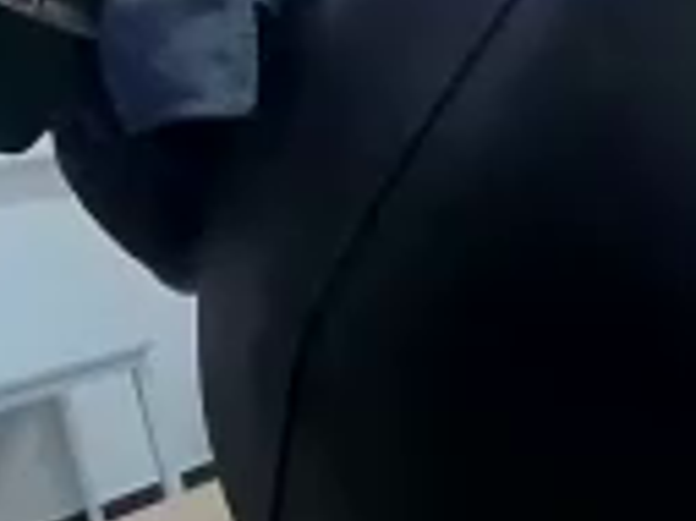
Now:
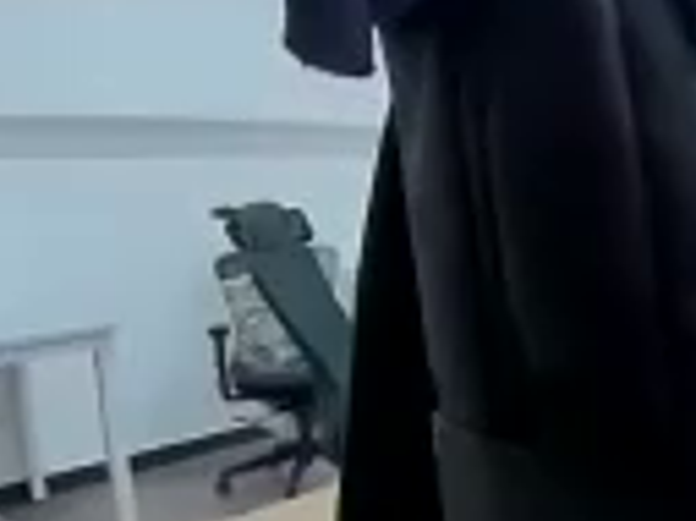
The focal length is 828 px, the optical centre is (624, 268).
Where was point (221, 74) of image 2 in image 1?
hidden
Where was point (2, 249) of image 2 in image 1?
[26, 289]
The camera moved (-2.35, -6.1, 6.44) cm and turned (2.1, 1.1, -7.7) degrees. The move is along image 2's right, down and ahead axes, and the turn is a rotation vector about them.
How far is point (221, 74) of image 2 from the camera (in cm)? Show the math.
Match in image 1: hidden, so can't triangulate
Estimated depth ≈ 342.5 cm
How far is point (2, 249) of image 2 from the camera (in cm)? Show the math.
Match in image 1: (26, 289)
Lens distortion: too large to triangulate
Estimated depth ≈ 272.7 cm
